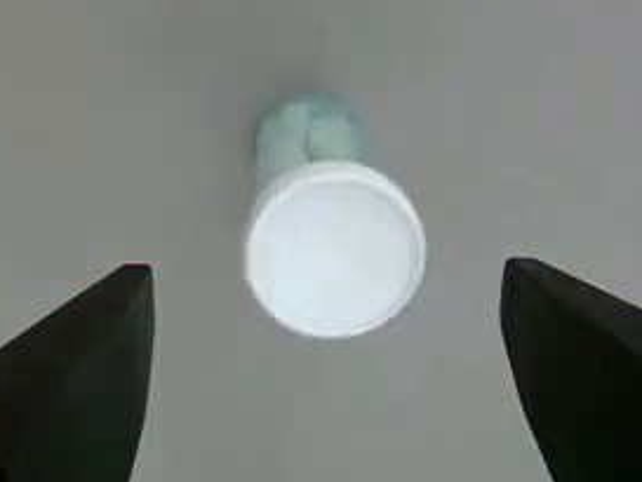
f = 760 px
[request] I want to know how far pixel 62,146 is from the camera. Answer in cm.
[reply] 17.1 cm
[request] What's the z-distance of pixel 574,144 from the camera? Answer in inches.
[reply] 6.9 in
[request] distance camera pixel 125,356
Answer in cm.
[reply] 8.8 cm
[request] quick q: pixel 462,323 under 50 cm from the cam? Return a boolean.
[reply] true
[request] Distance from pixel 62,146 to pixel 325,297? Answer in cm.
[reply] 8.2 cm
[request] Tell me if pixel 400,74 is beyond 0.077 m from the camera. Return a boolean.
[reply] true
